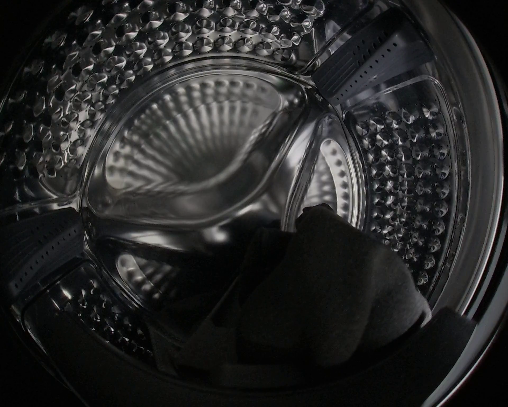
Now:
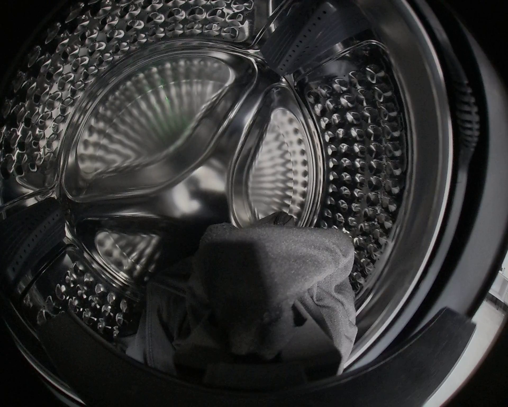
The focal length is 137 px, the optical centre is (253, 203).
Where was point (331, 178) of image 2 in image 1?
[374, 214]
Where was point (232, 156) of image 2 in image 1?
[286, 191]
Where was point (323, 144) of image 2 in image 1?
[368, 178]
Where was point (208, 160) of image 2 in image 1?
[260, 194]
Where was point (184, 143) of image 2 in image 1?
[234, 172]
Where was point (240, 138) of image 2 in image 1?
[294, 172]
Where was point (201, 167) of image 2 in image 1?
[251, 201]
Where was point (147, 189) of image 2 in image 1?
[185, 219]
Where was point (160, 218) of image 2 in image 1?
[193, 251]
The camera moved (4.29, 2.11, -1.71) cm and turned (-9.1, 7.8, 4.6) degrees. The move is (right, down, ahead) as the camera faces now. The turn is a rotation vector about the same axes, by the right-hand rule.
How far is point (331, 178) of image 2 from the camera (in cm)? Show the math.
In image 1: (374, 214)
Lens distortion: too large to triangulate
Depth by eye ≈ 26.5 cm
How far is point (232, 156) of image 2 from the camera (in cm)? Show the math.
In image 1: (286, 191)
Lens distortion: small
Corrected for the turn = (286, 191) rotated by (9.1, -7.8, -4.6) degrees = (265, 167)
Disparity in x = 265 - 232 = 33 px
Pixels from centre = 265 - 253 = 12 px
Depth = (focal length × move right - pixels from centre × move ahead) / disparity = (137 × 4.29 - 12 × (-1.71)) / 33 = (587.73 - (-20.52)) / 33 = 608.25 / 33 = 18.4 cm
